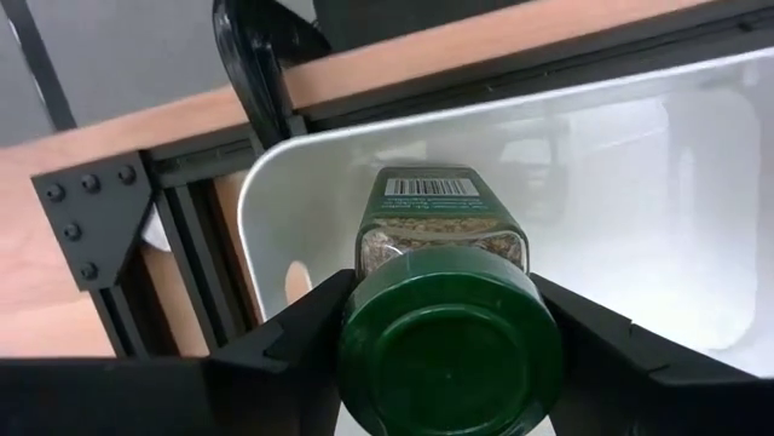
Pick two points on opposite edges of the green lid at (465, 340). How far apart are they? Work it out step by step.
Real size: about 4.0 cm
Endpoints: (341, 340), (559, 340)
Apparent size = 559 - 341 = 218 px
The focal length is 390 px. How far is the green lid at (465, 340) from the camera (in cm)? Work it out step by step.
Distance from the camera = focal length * real size / apparent size = 390 * 4.0 / 218 = 7.2 cm
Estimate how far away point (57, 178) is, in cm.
18.3
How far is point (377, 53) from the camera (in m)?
0.172
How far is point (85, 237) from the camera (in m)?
0.189
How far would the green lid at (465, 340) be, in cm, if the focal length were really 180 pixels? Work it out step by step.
Distance from the camera = focal length * real size / apparent size = 180 * 4.0 / 218 = 3.3 cm
